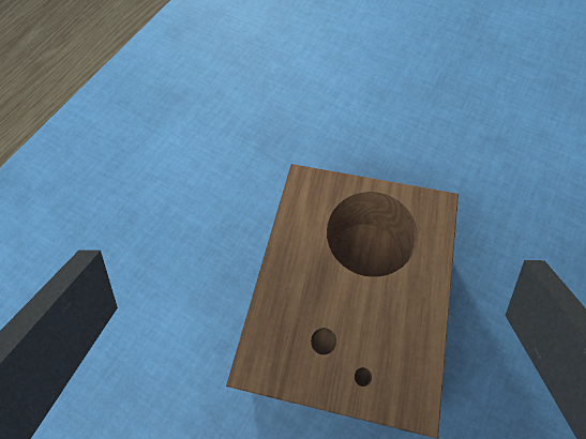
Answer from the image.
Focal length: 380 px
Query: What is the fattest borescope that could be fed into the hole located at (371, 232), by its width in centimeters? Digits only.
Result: 3.5
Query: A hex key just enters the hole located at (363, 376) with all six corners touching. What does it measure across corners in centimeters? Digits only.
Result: 0.6
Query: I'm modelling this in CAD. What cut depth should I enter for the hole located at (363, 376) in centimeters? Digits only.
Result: 1.0
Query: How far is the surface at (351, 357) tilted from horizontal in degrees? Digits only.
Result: 0
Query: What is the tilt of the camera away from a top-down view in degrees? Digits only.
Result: 23
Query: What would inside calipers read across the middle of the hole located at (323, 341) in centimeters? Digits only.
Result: 0.9
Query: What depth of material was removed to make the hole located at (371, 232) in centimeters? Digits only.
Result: 3.6
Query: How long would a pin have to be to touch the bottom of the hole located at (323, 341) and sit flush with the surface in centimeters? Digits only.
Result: 0.8
